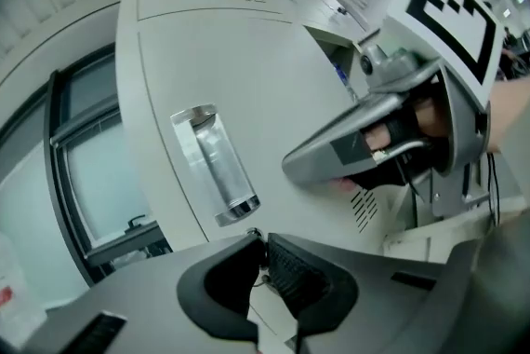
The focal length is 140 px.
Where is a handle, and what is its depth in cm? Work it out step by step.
Position in the image: (218, 161)
Edges: (193, 173), (235, 154)
Size in the image = √((235 − 193)² + (173 − 154)²) = 46 px
Physical size ≈ 4.0 cm
Distance from the camera = focal length × physical size / size in the image = 140 × 4.0 / 46 = 12.2 cm
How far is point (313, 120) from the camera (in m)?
0.170
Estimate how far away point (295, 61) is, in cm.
17.9
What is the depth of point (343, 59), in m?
0.374
